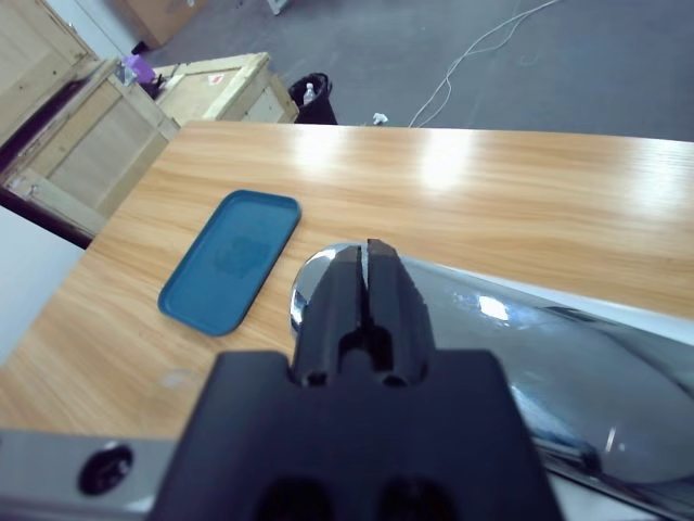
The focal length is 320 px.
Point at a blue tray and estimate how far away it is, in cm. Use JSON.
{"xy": [208, 293], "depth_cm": 47.6}
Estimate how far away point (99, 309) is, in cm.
54.3
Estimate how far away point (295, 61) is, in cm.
223.5
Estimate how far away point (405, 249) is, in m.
0.40
